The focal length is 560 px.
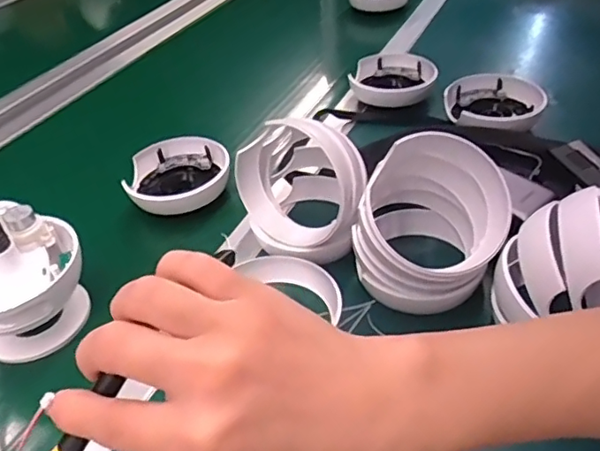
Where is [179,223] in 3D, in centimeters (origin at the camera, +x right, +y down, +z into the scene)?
(-13.7, -0.3, 63.8)

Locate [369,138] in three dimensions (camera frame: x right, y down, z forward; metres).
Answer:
(0.095, -0.118, 0.756)

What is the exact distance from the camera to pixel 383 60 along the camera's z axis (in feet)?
2.62

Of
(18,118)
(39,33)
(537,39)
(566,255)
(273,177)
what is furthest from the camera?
(39,33)

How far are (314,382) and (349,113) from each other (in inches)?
23.31

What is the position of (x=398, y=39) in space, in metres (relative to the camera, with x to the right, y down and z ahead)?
(0.158, -0.299, 0.892)

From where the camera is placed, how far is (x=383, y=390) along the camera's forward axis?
0.667 ft

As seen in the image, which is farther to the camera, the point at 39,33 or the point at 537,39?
the point at 39,33

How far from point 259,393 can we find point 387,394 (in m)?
0.05

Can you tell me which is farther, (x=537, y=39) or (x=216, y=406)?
(x=537, y=39)

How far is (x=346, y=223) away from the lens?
48.6cm

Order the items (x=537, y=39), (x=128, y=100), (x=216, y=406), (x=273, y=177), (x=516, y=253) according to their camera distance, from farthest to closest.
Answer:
(x=537, y=39), (x=128, y=100), (x=273, y=177), (x=516, y=253), (x=216, y=406)

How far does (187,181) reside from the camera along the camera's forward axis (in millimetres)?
647

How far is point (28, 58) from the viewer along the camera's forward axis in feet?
5.19

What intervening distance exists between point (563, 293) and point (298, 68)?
4.421 feet

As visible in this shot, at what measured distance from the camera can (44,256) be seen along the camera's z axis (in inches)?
18.87

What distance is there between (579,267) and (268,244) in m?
0.27

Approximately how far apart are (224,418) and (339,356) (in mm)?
49

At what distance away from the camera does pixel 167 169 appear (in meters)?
0.66

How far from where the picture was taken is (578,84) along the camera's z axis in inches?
39.18

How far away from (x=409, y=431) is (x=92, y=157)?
894 mm

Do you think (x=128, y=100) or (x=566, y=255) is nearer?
(x=566, y=255)

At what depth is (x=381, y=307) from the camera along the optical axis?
1.591 feet
